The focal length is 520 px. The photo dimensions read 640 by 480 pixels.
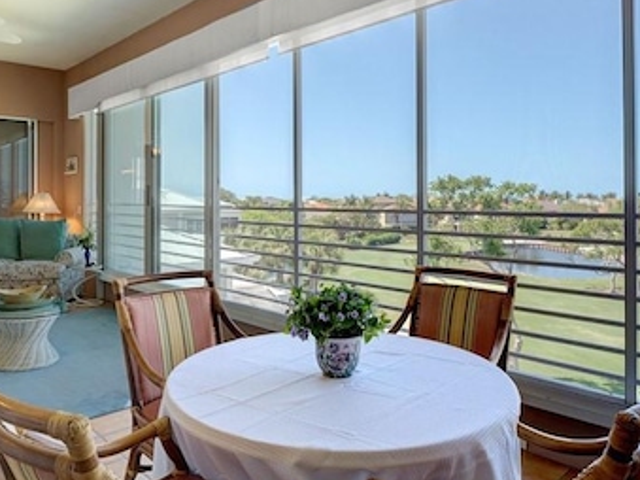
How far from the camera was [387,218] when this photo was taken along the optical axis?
3147 mm

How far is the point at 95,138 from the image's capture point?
5.95 meters

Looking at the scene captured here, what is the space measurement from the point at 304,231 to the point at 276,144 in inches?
27.9

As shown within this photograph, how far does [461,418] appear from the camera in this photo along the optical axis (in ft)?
4.03

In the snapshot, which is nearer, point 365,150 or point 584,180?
point 584,180

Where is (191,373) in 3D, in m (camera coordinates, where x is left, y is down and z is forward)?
(0.37, 0.38, 1.53)

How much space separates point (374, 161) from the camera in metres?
3.23

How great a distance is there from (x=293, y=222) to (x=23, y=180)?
4416 millimetres

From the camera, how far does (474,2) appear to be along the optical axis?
8.70ft

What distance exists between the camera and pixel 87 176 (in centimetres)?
606

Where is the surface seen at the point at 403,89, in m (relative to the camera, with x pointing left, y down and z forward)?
(-0.49, -0.89, 2.99)

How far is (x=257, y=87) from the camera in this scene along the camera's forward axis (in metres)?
3.99

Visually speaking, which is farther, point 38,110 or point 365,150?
point 38,110

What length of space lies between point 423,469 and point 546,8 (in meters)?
2.22

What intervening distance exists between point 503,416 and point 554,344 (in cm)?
144

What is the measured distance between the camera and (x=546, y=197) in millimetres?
2458

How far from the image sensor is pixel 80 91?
5.60m

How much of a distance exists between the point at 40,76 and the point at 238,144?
11.9ft

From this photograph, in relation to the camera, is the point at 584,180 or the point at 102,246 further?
the point at 102,246

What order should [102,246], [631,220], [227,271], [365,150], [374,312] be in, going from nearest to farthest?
1. [374,312]
2. [631,220]
3. [365,150]
4. [227,271]
5. [102,246]

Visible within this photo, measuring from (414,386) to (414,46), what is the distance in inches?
83.5

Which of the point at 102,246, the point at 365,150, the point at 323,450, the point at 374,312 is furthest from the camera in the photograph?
the point at 102,246

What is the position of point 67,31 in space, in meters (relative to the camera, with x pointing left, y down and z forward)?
(2.42, -2.01, 4.82)
